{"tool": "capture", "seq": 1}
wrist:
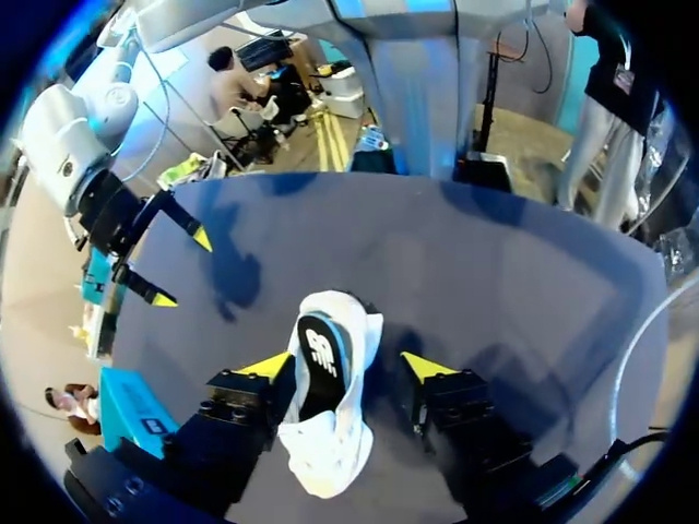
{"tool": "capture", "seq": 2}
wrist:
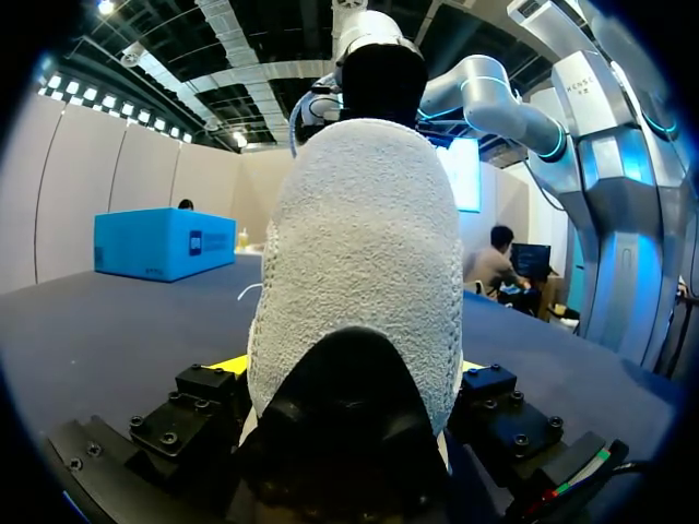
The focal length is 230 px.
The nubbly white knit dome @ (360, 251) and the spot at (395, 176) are 0.03 metres apart.
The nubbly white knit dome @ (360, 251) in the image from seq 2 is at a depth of 0.07 metres.
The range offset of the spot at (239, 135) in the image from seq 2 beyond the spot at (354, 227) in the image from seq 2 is 5.13 metres.
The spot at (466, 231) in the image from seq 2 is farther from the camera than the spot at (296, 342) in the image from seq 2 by 1.95 metres.
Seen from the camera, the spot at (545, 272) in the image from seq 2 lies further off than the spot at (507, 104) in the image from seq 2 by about 1.37 metres.
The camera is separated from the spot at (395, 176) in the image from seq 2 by 0.07 metres.
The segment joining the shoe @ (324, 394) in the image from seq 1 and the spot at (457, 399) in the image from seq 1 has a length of 0.21 metres.
